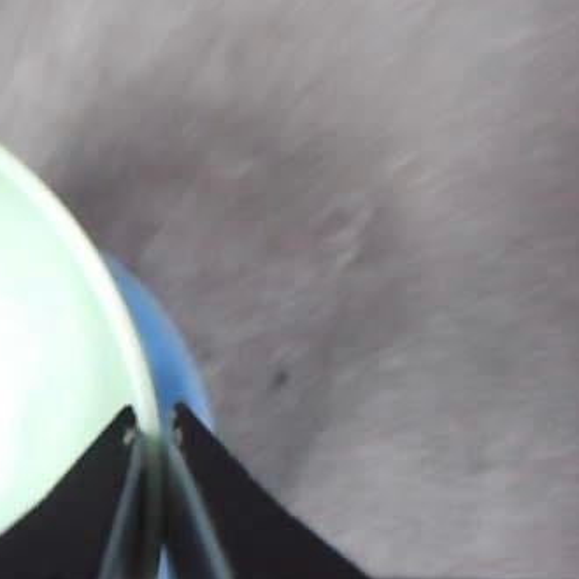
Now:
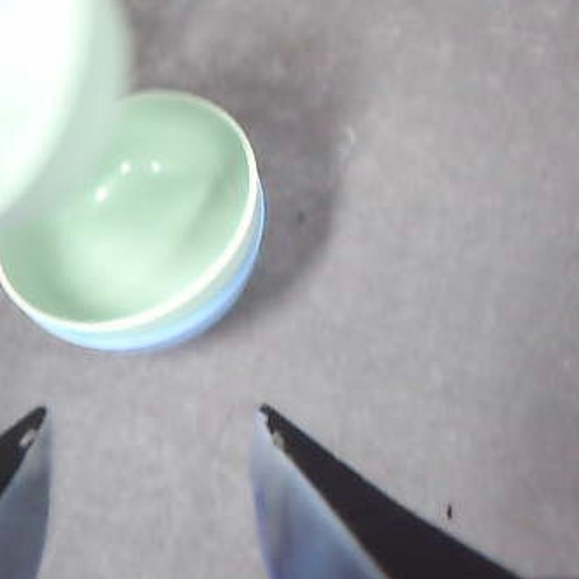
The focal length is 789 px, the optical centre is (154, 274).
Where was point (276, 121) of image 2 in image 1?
[213, 184]
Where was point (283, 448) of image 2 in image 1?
on the gripper
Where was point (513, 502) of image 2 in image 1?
out of view
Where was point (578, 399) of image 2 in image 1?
out of view
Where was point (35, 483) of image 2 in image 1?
on the gripper
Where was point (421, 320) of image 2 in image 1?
out of view
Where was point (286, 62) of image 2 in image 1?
[224, 61]
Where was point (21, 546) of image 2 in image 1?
on the gripper
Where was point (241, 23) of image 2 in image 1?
out of view
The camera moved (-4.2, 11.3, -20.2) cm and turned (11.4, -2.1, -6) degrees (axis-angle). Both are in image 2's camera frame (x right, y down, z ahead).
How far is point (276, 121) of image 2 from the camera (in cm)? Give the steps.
Match in image 1: (213, 184)
Lens distortion: small
Without the rotation = (213, 184) rotated by (-11.4, 2.1, 6) degrees = (243, 349)
Parallax in y = 349 - 121 = 228 px
Pixels from centre = 349 - 274 = 75 px
Depth = (focal length · move down - pixels from centre · move ahead) / parallax = (789 · 11.3 - 75 · (-20.2)) / 228 = (8915.7 - (-1515)) / 228 = 10430.7 / 228 = 45.7 cm
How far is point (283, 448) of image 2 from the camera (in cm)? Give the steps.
Match in image 1: it moves with the camera, so can't triangulate
Depth ≈ 11.4 cm
